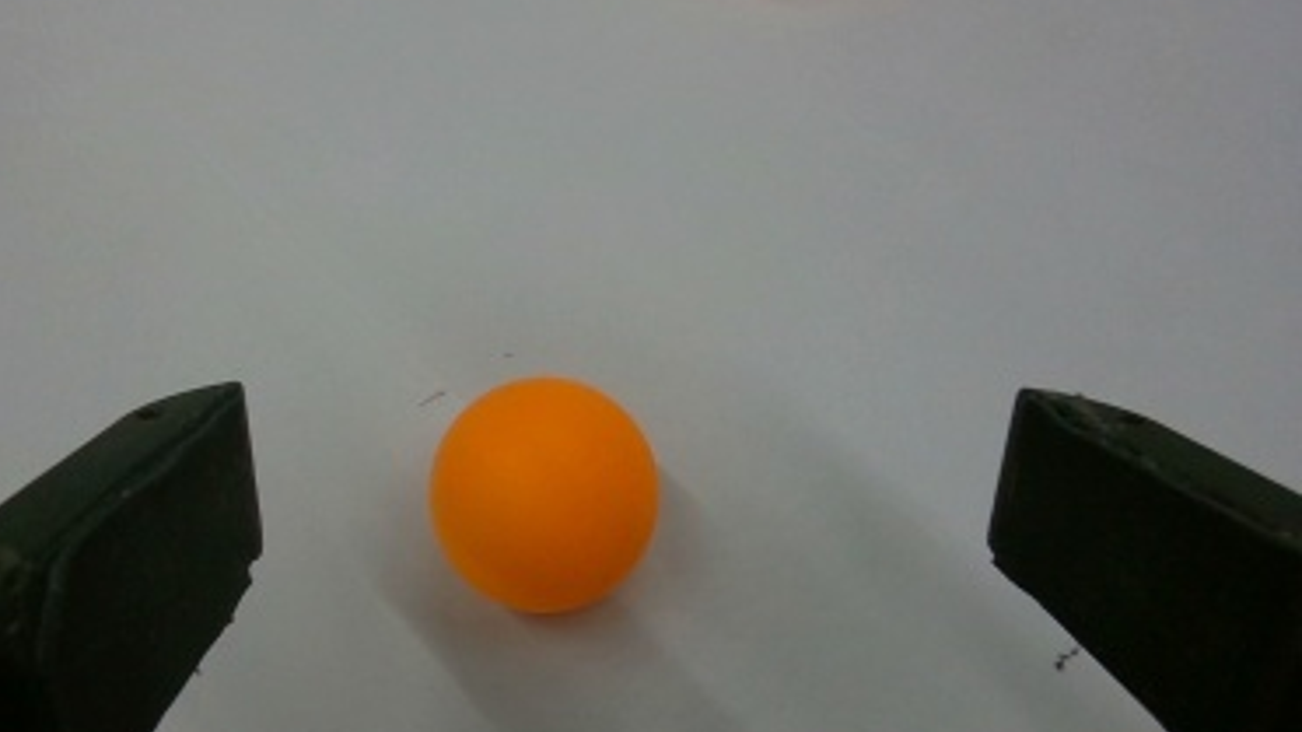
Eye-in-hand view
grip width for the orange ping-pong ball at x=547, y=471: 1.4 inches.
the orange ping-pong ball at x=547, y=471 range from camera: 4.6 inches.
